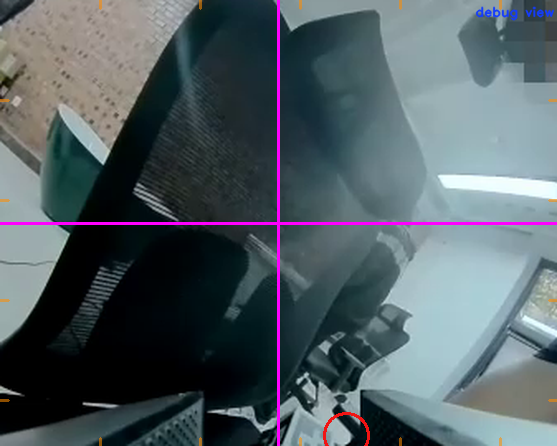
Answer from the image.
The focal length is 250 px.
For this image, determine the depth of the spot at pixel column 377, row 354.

1.58 m

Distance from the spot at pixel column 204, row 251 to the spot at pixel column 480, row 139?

2.64 m

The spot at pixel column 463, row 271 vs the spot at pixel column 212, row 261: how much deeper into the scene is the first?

2.06 m

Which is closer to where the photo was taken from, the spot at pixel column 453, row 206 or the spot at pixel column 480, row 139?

The spot at pixel column 480, row 139

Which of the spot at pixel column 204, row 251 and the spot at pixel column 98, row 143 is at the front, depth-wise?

The spot at pixel column 204, row 251

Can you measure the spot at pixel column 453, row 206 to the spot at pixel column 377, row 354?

2.31 m

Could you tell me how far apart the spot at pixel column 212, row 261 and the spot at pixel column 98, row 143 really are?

2.15 m

